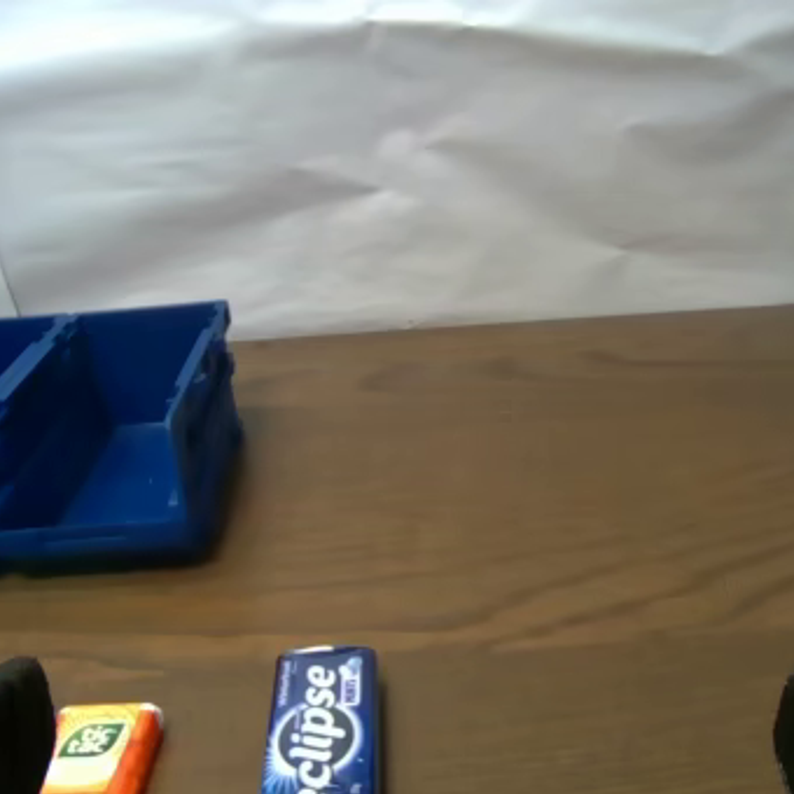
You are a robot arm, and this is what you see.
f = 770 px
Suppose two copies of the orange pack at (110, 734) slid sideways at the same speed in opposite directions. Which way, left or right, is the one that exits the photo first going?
left
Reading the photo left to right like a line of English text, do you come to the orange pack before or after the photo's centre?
before
